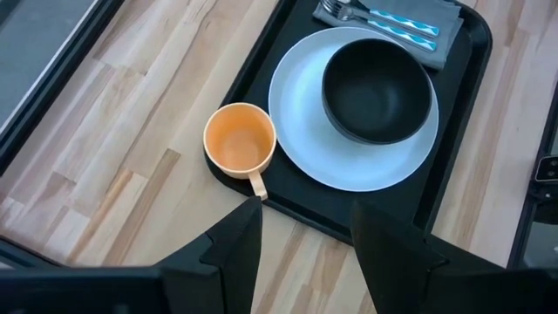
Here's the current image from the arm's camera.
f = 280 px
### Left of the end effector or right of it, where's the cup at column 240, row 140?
left

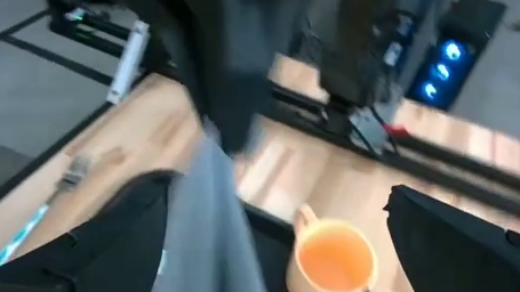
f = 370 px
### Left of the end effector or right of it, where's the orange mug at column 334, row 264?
right

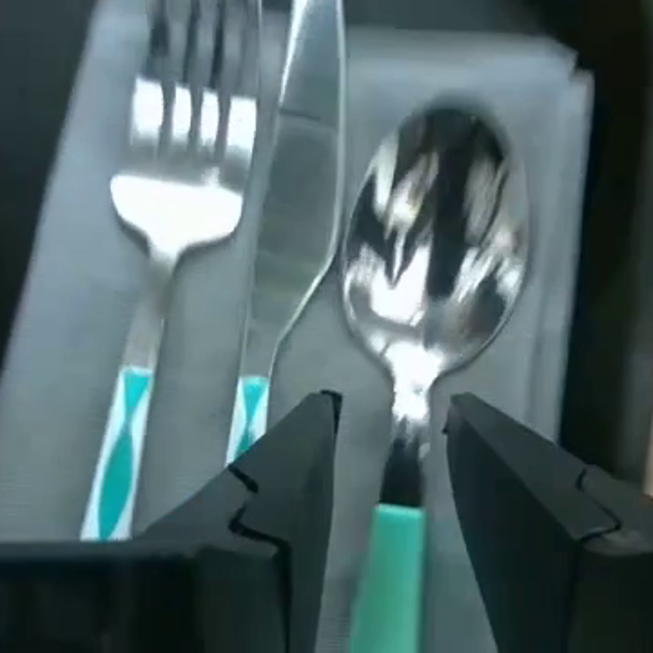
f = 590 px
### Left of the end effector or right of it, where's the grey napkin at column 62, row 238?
left

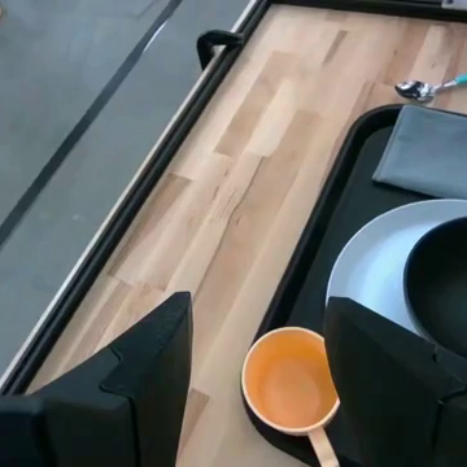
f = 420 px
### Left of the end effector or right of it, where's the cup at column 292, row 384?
right

